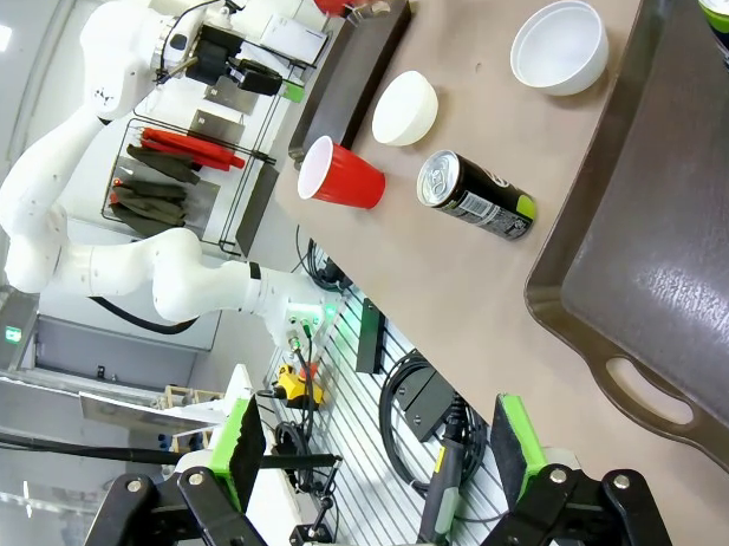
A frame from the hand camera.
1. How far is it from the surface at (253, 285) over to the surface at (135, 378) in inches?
~147.1 inches
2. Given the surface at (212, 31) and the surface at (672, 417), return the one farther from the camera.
The surface at (212, 31), it's more distant.
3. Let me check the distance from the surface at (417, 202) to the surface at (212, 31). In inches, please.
The distance is about 14.5 inches.
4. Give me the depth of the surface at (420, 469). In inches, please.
25.2 inches.
